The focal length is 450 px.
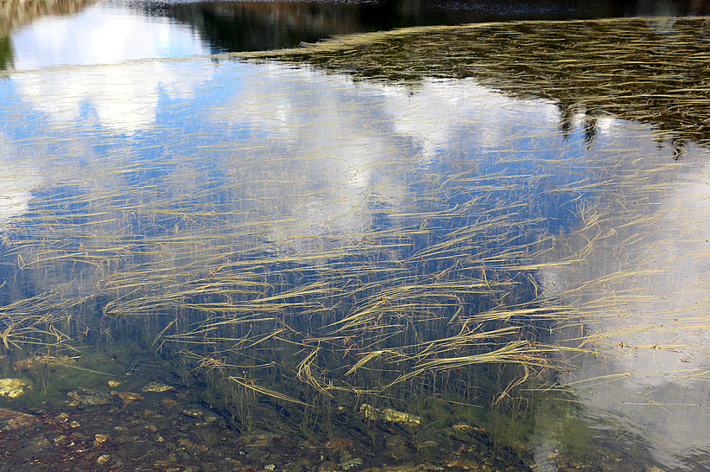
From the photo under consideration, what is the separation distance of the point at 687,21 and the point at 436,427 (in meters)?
20.7

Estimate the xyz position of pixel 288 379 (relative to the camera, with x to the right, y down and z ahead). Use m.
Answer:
(-0.37, 0.80, 2.49)

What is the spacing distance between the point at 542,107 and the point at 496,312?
562 centimetres

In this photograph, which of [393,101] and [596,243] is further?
[393,101]

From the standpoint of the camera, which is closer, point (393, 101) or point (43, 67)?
point (393, 101)

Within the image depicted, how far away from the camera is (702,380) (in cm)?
253

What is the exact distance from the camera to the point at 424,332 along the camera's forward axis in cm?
285

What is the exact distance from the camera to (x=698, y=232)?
3928 millimetres

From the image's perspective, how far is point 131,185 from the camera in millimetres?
4819

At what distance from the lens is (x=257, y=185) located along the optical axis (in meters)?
4.83

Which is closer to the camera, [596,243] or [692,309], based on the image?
[692,309]

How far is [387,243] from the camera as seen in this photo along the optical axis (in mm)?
3808

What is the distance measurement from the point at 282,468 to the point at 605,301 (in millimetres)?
2422

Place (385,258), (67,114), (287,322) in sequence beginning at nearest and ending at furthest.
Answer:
(287,322)
(385,258)
(67,114)

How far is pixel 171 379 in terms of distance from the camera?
2.50 metres

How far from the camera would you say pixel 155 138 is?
20.2ft

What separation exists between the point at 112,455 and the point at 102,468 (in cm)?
7

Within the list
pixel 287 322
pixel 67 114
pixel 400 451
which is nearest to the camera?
pixel 400 451

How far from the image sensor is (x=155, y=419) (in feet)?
7.40

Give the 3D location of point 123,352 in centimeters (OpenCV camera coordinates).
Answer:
(-140, 70, 267)

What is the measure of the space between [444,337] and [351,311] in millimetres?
628

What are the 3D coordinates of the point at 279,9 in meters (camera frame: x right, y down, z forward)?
(-3.86, -11.56, 22.64)

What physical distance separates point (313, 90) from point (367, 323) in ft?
21.3
